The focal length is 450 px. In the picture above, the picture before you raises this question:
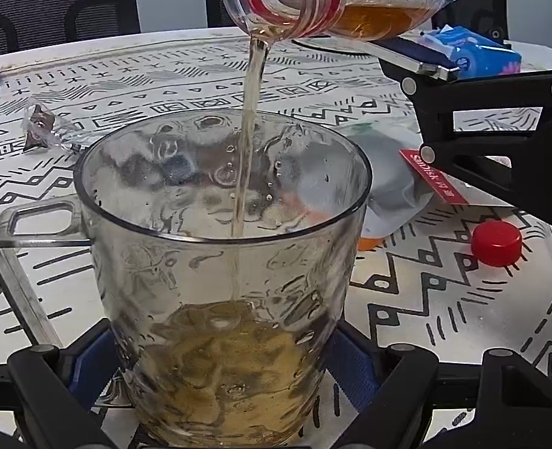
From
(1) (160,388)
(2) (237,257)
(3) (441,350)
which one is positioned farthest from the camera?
(3) (441,350)

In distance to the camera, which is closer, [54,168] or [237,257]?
[237,257]

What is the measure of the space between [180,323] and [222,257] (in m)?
0.02

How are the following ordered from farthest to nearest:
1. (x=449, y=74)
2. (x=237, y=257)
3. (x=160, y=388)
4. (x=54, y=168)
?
(x=54, y=168)
(x=449, y=74)
(x=160, y=388)
(x=237, y=257)

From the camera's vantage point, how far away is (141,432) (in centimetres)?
14.1

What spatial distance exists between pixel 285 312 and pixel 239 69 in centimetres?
53.1

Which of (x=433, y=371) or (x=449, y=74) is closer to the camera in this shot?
(x=433, y=371)

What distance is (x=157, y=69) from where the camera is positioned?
1.867ft

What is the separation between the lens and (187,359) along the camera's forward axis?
104 mm

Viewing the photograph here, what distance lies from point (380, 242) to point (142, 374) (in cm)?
17.0

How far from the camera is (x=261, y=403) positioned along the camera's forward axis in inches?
4.66

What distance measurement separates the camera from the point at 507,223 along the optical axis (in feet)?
0.81

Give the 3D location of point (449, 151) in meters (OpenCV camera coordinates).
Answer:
(0.067, -0.028, 0.163)

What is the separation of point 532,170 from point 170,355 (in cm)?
13.0

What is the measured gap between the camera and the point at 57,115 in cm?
39.7

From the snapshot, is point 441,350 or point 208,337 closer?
point 208,337

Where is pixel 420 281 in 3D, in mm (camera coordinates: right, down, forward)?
(75, 29, 223)

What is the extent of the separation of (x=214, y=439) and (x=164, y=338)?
0.04 metres

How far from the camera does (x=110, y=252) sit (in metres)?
0.09

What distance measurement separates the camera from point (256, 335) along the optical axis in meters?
0.10

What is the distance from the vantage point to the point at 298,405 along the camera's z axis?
12.9cm

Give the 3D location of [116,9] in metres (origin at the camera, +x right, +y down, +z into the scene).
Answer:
(-0.347, -0.483, 0.877)

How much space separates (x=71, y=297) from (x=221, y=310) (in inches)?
5.19
